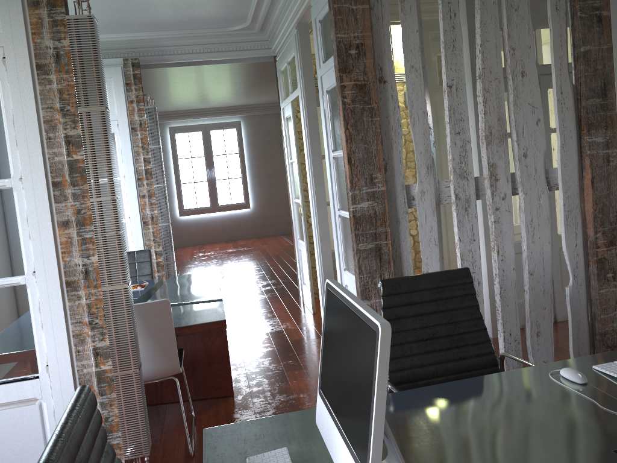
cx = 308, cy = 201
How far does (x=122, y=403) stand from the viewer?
7.96 ft

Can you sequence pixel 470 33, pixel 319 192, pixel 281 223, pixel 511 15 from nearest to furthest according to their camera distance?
pixel 511 15 < pixel 470 33 < pixel 319 192 < pixel 281 223

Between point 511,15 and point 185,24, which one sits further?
point 185,24

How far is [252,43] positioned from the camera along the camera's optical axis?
578 cm

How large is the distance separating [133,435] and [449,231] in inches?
142

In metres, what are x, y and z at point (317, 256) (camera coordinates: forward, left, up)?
(4.86, -0.08, -0.50)

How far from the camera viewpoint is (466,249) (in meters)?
2.68

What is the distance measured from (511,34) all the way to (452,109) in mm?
492

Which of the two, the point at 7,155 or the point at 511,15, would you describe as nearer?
the point at 7,155

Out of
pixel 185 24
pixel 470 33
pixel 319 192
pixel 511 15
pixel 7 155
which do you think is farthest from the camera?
pixel 185 24

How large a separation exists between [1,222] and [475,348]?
2.13 metres

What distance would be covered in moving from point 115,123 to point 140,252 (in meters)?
1.37

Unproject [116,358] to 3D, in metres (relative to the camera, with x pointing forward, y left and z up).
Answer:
(2.41, 0.87, -0.71)

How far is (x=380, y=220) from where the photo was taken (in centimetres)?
254

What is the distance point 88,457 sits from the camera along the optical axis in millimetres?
1250

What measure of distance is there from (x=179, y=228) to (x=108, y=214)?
32.0ft

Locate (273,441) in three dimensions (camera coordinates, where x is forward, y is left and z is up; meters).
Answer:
(1.59, 0.10, -0.72)

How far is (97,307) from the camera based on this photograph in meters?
2.40

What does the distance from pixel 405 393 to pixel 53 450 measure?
113cm

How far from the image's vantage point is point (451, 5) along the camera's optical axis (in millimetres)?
2605

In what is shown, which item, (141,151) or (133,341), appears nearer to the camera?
(133,341)

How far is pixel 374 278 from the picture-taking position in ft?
8.37

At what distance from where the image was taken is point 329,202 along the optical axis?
493cm
